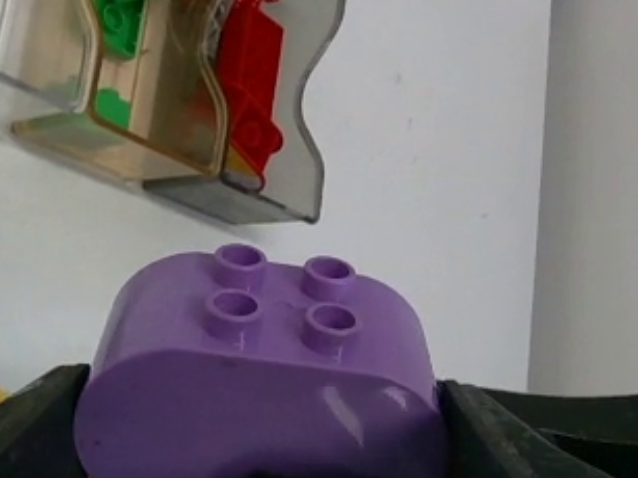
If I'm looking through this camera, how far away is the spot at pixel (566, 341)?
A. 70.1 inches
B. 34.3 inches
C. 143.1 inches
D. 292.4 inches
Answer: B
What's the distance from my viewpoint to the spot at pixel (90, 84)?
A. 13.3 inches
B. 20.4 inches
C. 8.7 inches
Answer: A
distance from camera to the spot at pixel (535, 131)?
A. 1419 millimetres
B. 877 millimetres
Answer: B
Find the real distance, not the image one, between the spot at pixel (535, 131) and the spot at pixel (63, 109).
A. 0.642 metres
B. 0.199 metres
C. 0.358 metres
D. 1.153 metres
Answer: A
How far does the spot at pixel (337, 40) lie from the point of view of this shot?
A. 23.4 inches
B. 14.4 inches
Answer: A
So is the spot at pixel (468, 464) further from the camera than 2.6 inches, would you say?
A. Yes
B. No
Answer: A
